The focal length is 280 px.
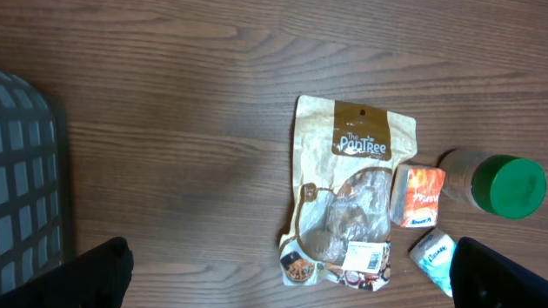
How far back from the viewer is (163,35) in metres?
0.309

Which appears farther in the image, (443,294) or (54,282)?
(443,294)

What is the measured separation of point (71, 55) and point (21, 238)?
19.1cm

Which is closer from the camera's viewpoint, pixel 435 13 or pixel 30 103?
pixel 30 103

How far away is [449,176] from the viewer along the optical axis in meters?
0.339

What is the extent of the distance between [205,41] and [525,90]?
16.20 inches

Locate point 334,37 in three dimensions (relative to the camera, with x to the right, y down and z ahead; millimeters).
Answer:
(71, -136, 329)

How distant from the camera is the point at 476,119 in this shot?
36.2 cm

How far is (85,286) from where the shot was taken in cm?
6.9

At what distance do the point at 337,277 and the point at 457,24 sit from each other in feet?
1.119

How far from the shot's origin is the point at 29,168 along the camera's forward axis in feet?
0.766

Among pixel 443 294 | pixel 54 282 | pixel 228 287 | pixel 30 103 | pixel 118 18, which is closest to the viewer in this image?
pixel 54 282

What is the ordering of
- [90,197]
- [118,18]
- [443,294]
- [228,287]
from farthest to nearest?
[443,294]
[228,287]
[90,197]
[118,18]

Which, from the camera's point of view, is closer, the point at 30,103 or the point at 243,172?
the point at 30,103

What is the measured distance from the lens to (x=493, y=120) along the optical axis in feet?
1.199

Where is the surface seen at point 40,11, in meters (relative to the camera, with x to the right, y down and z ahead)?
(-0.243, -0.148, 0.293)

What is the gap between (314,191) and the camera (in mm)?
332

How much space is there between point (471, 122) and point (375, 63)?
15.3 cm

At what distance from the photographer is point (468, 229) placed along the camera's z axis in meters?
0.383

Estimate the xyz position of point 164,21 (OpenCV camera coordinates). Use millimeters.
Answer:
(-119, -144, 307)

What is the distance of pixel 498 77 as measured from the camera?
0.358 m

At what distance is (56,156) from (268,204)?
0.228m

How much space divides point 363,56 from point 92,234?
382 millimetres
